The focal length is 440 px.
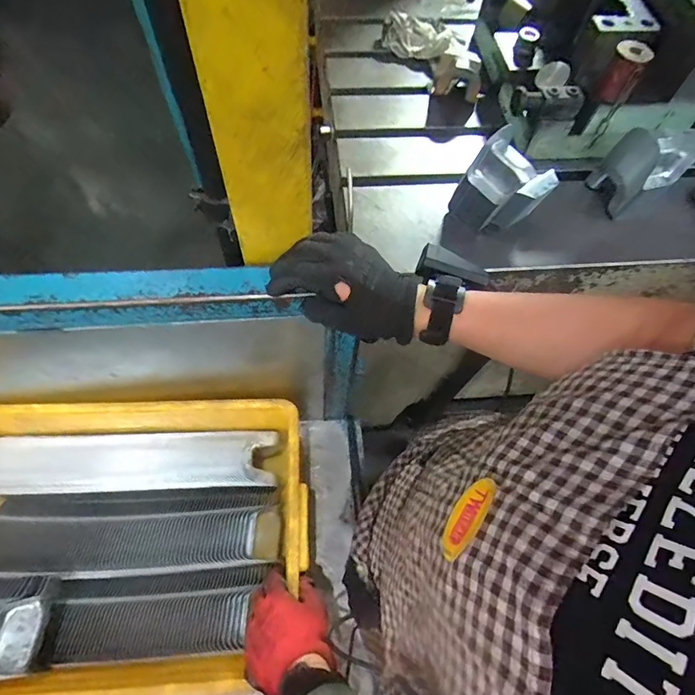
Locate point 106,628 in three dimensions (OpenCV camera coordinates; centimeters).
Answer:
(-30.1, 35.0, 54.3)

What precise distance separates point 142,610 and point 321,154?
812 mm

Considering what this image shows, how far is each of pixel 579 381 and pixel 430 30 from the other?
3.053ft

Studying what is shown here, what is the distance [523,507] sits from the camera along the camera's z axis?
0.22 metres

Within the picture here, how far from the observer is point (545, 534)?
203 millimetres

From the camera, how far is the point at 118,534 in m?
0.59

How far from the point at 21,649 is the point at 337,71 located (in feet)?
3.35

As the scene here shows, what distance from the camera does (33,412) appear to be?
576 mm

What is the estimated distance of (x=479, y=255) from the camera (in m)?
0.65

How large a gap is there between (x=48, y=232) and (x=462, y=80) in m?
1.79

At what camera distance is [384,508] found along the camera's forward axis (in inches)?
18.21

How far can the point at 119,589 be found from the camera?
0.56 m

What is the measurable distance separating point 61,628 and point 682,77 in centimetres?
109.9

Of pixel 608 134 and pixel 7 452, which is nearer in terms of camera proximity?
pixel 7 452

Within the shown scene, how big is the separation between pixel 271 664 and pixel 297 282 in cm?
37.7

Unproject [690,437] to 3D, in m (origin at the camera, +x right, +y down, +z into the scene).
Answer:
(0.162, 0.042, 0.206)

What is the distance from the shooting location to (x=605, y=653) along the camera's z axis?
163mm

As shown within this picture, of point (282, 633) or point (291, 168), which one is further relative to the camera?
point (282, 633)

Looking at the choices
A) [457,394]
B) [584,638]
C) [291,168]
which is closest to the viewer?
[584,638]

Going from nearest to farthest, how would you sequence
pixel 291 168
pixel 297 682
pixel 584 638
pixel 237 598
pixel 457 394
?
pixel 584 638, pixel 291 168, pixel 297 682, pixel 237 598, pixel 457 394

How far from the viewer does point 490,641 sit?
0.19m

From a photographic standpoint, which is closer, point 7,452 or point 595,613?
point 595,613

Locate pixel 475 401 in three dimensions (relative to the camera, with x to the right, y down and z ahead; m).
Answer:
(0.364, 0.152, 1.240)
